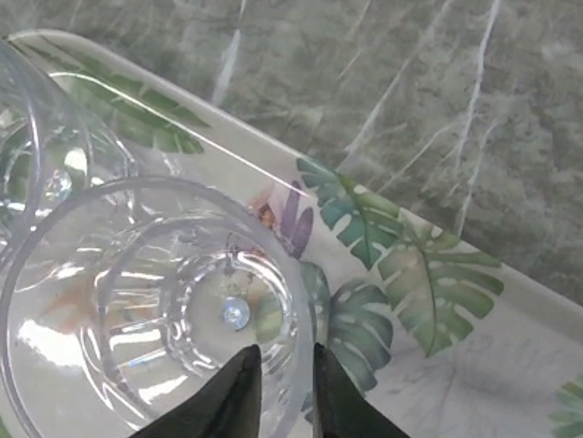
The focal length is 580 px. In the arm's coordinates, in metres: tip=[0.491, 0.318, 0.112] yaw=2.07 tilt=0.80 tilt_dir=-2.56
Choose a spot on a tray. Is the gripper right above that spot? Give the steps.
Tray: at (485, 363)
Going straight down, the gripper lands at: (310, 321)
Error right in the image ≈ 0.070 m
Error up in the image ≈ -0.016 m
Image right, in the arm's axes = (cos(yaw), sin(yaw)) = (cos(2.07), sin(2.07)) = (-0.479, 0.878)
Image up, in the arm's axes = (-sin(yaw), cos(yaw)) = (-0.878, -0.479)
Move = error right * image right + error up * image up = 0.070 * (-0.479, 0.878) + (-0.016) * (-0.878, -0.479) = (-0.019, 0.069) m
Goal = tip + move = (0.491, 0.318) + (-0.019, 0.069) = (0.472, 0.387) m
Length of the move = sqrt((-0.019)^2 + 0.069^2) = 0.072 m
Lined up (within 0.02 m)? 0.072 >= 0.02, so no
